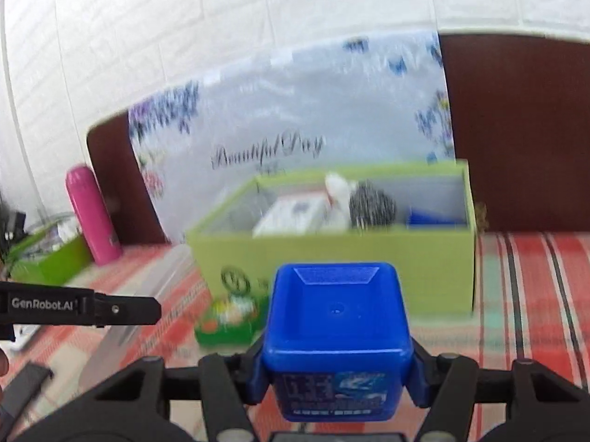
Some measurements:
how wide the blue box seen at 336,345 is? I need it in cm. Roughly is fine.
5 centimetres.
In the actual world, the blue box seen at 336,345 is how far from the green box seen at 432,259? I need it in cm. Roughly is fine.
17 centimetres.
